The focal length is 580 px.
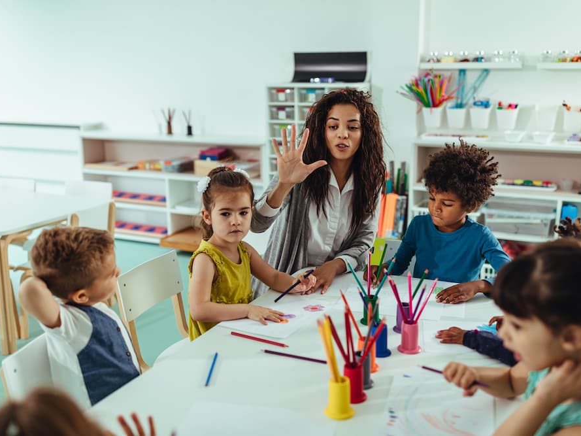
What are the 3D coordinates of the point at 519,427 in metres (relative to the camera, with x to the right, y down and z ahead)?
(0.38, 0.35, 0.96)

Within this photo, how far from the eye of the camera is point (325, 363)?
1319 millimetres

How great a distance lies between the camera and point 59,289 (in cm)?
132

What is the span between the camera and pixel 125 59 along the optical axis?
16.0 feet

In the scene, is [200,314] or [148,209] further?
[148,209]

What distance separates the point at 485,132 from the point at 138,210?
297 cm

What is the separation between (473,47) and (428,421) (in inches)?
128

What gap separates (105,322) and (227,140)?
3.03 m

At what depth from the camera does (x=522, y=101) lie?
3.73m

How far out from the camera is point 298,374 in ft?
4.15

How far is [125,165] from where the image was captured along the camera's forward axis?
4.91 metres

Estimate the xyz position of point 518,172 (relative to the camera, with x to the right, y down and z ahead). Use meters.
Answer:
(1.51, -0.30, 3.82)

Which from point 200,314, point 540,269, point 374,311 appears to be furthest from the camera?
point 200,314

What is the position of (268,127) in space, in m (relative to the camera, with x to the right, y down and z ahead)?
(-0.15, -0.65, 4.15)

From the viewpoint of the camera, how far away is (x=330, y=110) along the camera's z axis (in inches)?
80.5

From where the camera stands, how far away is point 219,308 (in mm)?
1582

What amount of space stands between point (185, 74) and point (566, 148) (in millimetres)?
2904

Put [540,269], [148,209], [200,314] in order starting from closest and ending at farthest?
[540,269], [200,314], [148,209]

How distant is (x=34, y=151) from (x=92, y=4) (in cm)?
140

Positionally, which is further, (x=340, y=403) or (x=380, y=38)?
(x=380, y=38)

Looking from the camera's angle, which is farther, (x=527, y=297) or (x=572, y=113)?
(x=572, y=113)

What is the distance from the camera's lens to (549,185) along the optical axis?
354cm

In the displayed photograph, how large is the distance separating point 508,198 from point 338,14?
173 cm
